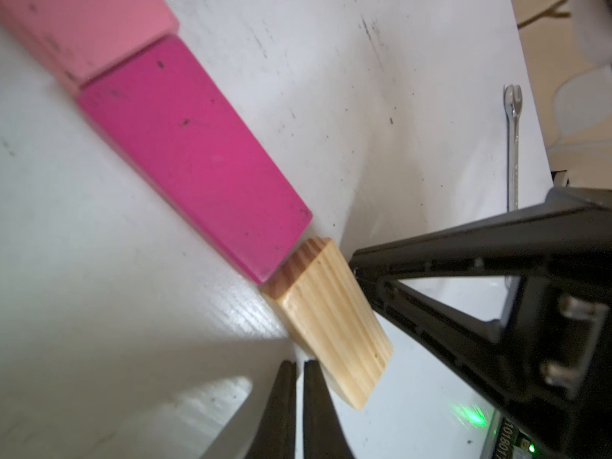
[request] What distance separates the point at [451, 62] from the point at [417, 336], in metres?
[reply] 0.161 metres.
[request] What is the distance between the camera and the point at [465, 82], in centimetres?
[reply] 17.7 centimetres.
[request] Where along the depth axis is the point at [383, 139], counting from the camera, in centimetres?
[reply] 12.7 centimetres.
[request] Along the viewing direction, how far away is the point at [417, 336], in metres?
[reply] 0.102 metres.
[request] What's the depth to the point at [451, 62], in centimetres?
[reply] 16.5 centimetres.
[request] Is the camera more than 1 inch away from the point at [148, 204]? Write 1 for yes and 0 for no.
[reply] 1
